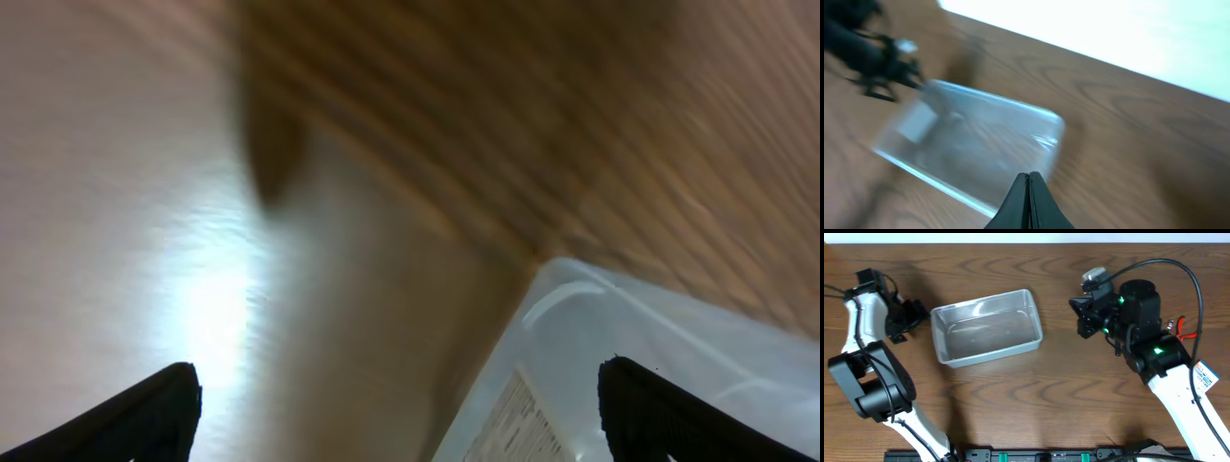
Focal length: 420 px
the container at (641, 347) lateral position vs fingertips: Right 0.11 metres
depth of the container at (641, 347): 0.20 metres
